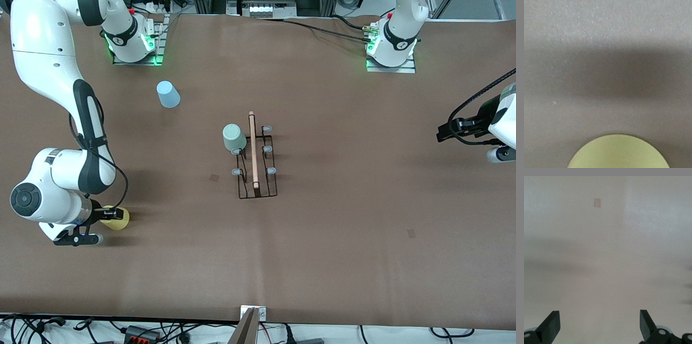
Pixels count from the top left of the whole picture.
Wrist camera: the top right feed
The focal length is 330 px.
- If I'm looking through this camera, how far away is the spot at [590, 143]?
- about 19.2 cm
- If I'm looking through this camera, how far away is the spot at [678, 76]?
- about 18.7 cm
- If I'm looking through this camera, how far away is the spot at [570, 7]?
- about 19.0 cm
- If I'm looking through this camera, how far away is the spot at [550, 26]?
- about 19.2 cm
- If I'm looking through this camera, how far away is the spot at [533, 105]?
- about 19.8 cm
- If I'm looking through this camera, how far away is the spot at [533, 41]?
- about 19.4 cm
